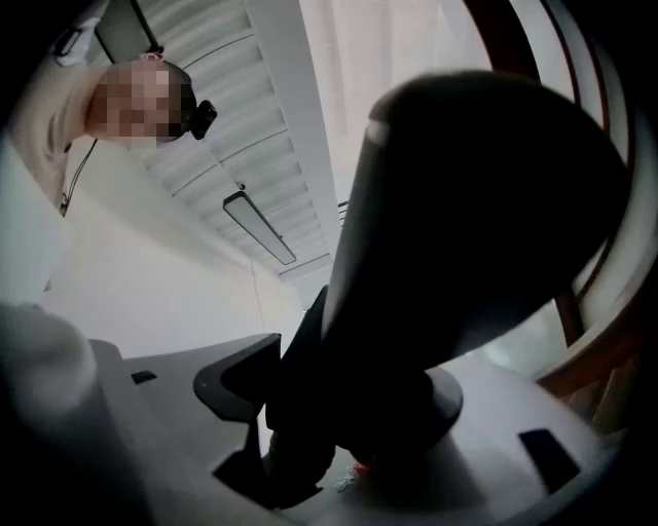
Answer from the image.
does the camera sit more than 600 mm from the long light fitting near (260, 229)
yes
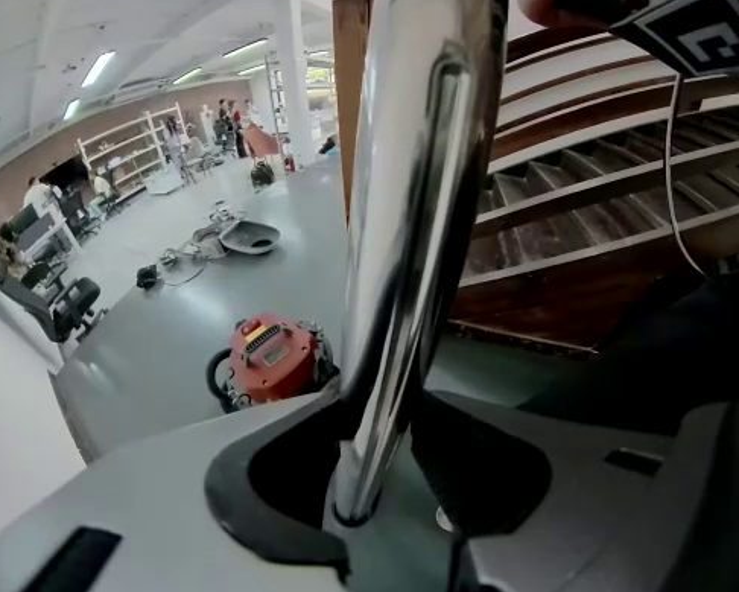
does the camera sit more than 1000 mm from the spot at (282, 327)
no
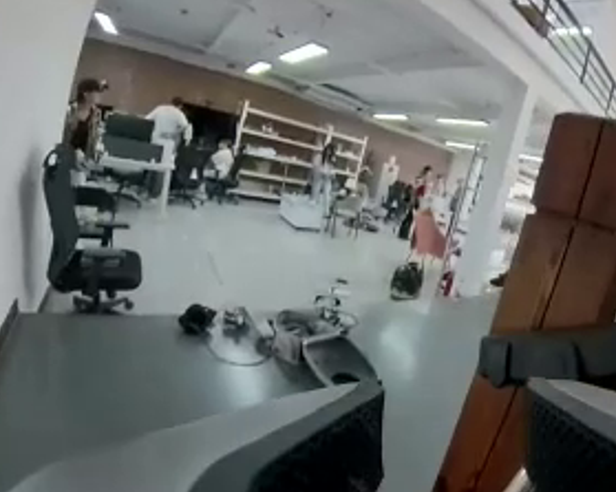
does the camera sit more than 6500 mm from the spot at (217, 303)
no
